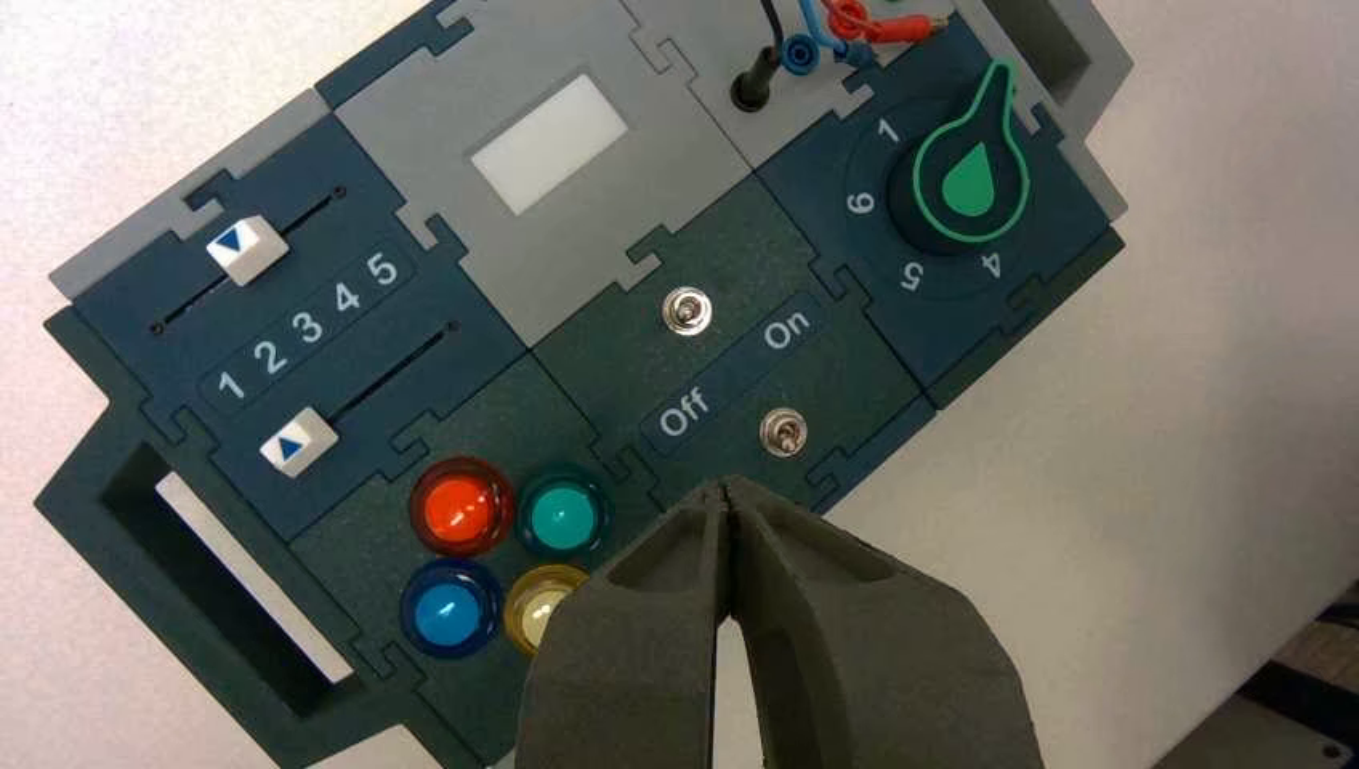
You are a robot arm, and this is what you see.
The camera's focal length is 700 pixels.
Jaw opening for the white-capped sliders? Use centimetres. Tell me briefly. -> About 1.8 centimeters across.
What's the range from the camera to the white-capped sliders? Use centimetres. Tell me briefly. -> The depth is 20.4 centimeters.
